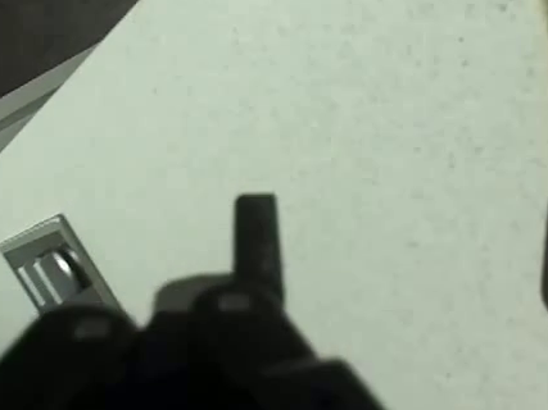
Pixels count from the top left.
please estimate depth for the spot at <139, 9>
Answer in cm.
43.2
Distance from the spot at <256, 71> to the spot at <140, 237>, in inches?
10.4
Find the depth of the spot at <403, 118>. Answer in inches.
12.5
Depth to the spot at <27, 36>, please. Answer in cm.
359.2
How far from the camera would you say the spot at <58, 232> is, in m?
0.763
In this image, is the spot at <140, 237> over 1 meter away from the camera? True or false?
false
